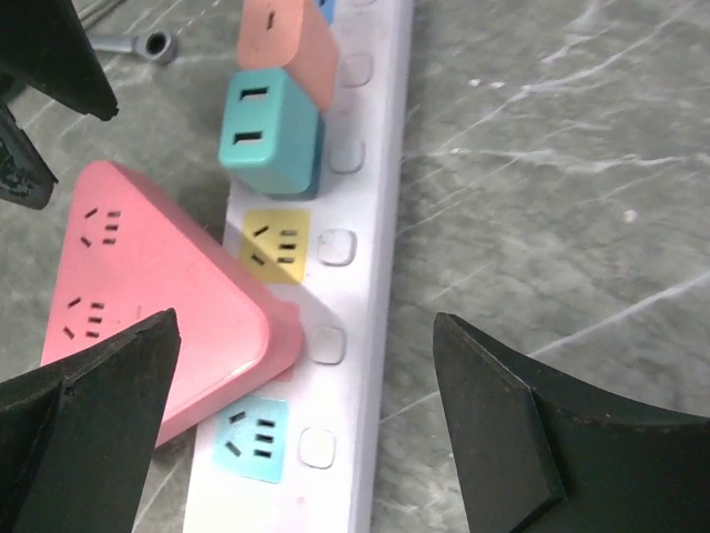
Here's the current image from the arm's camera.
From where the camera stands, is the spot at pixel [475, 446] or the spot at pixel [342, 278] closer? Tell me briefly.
The spot at pixel [475, 446] is closer to the camera.
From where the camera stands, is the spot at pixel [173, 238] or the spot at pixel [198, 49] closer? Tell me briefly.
The spot at pixel [173, 238] is closer to the camera.
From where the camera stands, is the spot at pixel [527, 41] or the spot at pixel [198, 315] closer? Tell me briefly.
The spot at pixel [198, 315] is closer to the camera.
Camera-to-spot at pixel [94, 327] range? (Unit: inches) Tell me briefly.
Close to 8 inches.
